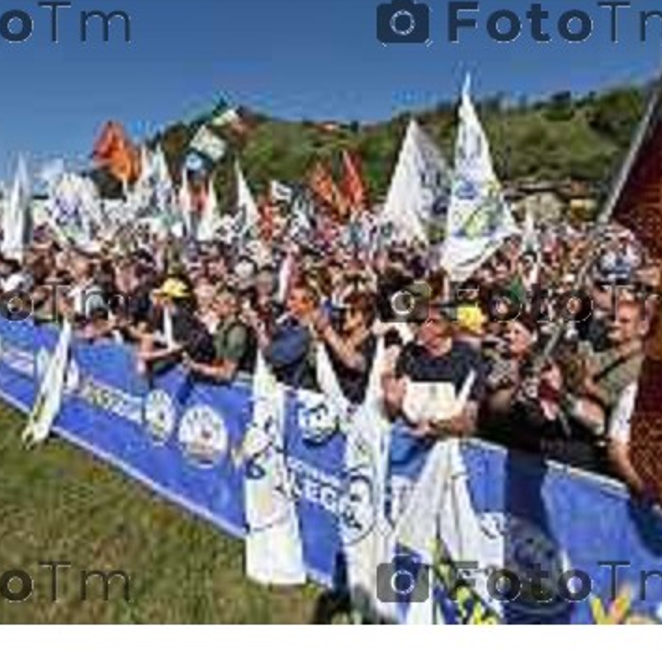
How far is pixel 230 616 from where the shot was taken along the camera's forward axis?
6.41m

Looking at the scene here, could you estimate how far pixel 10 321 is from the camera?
39.6 ft

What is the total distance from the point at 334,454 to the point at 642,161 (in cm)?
295

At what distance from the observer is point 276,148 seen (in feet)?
132

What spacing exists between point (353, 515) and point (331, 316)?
8.81ft

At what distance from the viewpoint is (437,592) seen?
19.8 ft

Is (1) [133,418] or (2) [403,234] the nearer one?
(1) [133,418]

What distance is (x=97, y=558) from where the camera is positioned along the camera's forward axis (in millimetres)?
7434

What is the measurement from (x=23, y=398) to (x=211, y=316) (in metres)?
4.13

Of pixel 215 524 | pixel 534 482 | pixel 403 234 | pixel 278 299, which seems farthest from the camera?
pixel 403 234

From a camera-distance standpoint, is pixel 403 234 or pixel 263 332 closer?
pixel 263 332

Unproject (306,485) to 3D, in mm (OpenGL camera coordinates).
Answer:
(-149, -936, -6911)

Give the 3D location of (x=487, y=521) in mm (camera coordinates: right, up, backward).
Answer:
(782, -948, -5744)

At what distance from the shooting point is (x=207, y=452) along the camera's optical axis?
7920 mm

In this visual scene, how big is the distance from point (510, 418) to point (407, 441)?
56 cm

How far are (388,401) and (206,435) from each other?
1.97m

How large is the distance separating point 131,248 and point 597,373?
10046 mm

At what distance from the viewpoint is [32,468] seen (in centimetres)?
965

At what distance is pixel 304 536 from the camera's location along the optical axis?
693 cm

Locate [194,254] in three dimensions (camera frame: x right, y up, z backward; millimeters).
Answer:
(-1921, 1077, -15800)

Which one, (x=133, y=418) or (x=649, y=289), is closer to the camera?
(x=649, y=289)

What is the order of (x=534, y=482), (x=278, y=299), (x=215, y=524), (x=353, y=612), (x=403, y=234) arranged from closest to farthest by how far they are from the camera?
1. (x=534, y=482)
2. (x=353, y=612)
3. (x=215, y=524)
4. (x=278, y=299)
5. (x=403, y=234)

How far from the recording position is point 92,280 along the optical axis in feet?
39.0
